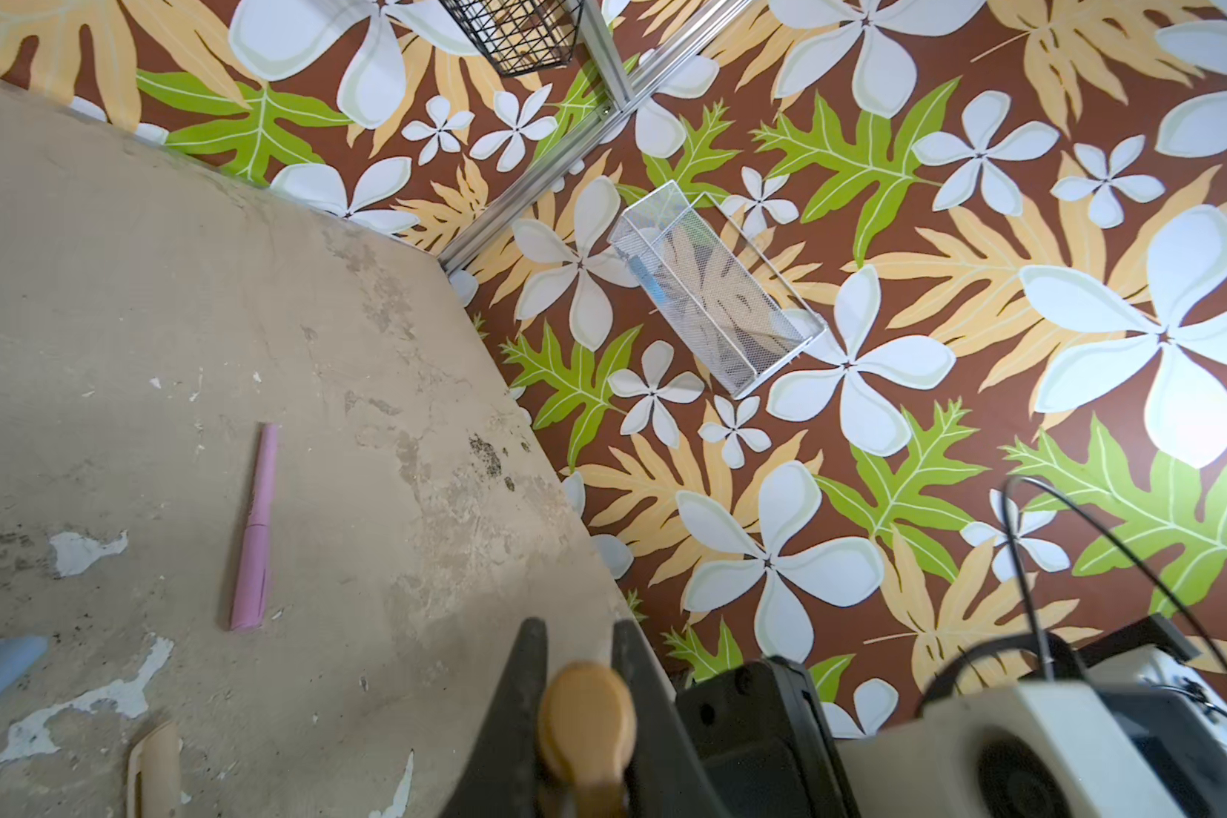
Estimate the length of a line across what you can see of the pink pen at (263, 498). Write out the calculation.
True span: about 13.5 cm
Edge pixels: (246, 628), (274, 423)
Span in pixels = sqrt((274 - 246)^2 + (628 - 423)^2) = 207 px
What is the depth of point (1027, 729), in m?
0.10
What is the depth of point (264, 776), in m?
0.25
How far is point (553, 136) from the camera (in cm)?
79.3
